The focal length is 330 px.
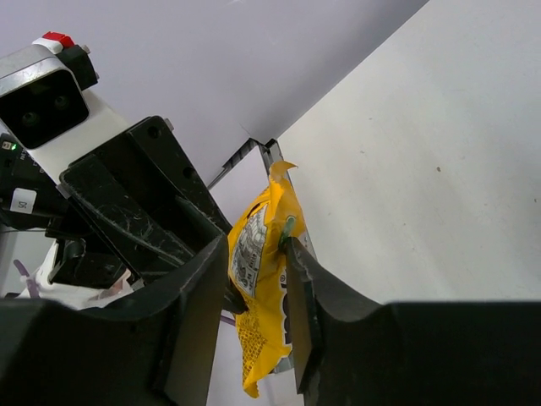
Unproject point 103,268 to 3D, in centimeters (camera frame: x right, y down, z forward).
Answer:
(-15.7, 5.7, 30.9)

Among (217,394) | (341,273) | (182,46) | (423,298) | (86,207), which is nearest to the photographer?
(86,207)

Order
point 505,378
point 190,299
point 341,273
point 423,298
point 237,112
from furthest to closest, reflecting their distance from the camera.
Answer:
point 237,112 > point 341,273 > point 423,298 > point 190,299 > point 505,378

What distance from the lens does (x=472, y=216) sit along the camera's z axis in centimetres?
36.6

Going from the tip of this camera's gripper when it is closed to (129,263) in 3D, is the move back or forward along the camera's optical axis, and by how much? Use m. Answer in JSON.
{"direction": "forward", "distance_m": 0.049}

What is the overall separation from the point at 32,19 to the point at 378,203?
532 mm

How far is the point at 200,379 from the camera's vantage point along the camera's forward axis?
0.09 metres

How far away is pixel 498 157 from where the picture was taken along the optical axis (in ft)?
1.20

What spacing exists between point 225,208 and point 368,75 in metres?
0.37

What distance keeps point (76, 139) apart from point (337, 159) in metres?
0.41

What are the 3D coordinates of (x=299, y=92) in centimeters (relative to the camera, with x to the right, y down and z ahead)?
(5.5, -22.1, 63.2)

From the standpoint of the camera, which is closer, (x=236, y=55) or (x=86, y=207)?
(x=86, y=207)

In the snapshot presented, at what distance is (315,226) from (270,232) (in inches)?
15.26

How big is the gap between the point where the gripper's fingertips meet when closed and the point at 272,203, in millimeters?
21

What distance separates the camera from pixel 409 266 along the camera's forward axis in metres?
0.40

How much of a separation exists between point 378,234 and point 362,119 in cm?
19.2

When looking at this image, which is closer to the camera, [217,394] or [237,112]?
[217,394]

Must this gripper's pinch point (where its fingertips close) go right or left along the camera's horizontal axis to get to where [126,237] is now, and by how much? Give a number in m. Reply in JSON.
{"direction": "left", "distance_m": 0.077}

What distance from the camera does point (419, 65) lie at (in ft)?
1.56

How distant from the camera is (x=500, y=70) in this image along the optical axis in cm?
39.2

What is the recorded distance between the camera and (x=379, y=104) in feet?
1.65

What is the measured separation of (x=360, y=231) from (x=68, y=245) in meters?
0.35

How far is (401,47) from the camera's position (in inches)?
19.94

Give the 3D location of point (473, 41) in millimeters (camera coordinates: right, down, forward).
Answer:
(264, -216, 426)

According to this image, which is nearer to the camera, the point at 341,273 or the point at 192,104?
the point at 341,273

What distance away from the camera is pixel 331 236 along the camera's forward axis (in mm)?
493

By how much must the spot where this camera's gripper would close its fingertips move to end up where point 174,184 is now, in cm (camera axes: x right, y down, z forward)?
(-5.0, -3.0, 4.4)
